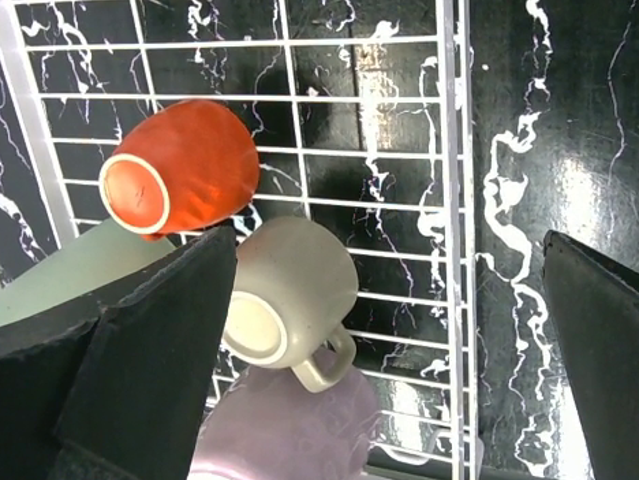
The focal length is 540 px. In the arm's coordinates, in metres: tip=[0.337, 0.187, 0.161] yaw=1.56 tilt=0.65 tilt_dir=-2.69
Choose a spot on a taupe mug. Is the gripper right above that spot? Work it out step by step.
Taupe mug: at (296, 282)
Going straight down, the gripper lands at: (478, 132)
Error right in the image ~ -0.066 m
Error up in the image ~ -0.056 m
Image right, in the arm's axes = (cos(yaw), sin(yaw)) = (cos(1.56), sin(1.56)) = (0.011, 1.000)
Image up, in the arm's axes = (-sin(yaw), cos(yaw)) = (-1.000, 0.011)
Move = error right * image right + error up * image up = -0.066 * (0.011, 1.000) + (-0.056) * (-1.000, 0.011) = (0.055, -0.067) m
Goal = tip + move = (0.337, 0.187) + (0.055, -0.067) = (0.392, 0.120) m
Length of the move = sqrt(0.055**2 + (-0.067)**2) = 0.087 m
Lined up (within 0.02 m)? 0.087 >= 0.02, so no
